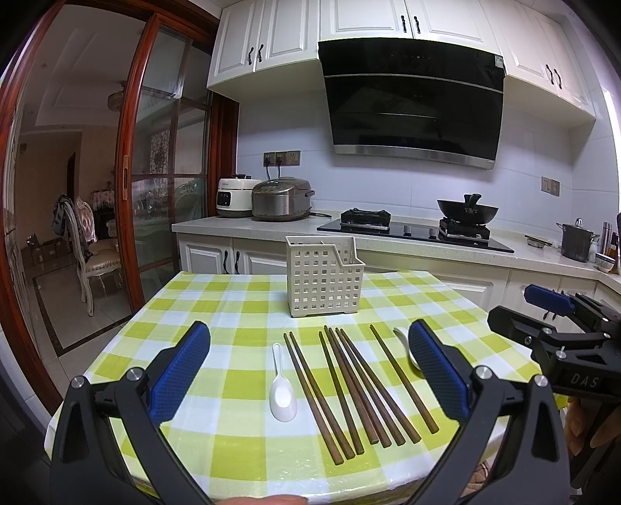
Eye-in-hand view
(1) The range hood at column 415, row 101 is how far from the camera? Reply in plain English.
Solution: Roughly 891 mm from the viewpoint.
(2) Which object has the greater depth, the table at column 202, row 307 or the black wok at column 468, row 212? Reply in plain English.
Solution: The black wok is the farther one.
(3) Estimate the camera's range to the spot at pixel column 420, row 271. Reply in plain English.
Solution: 760 mm.
(4) If you measured from the camera, would the spot at pixel column 370, row 114 or the spot at pixel column 247, row 91 be closer? Reply in plain English.
Solution: The spot at pixel column 370, row 114 is closer.
(5) In this picture, how far from the camera is the spot at pixel column 411, row 242? Reply in plain English.
Solution: The spot at pixel column 411, row 242 sits about 757 mm away.
(6) What's the depth to the spot at pixel column 419, row 155? Reply in plain English.
Solution: About 1093 mm from the camera.
(7) Estimate the real-world distance between the black wok at column 468, row 212 and the spot at pixel column 370, row 114. Reply in plain English.
Solution: That's roughly 666 mm.
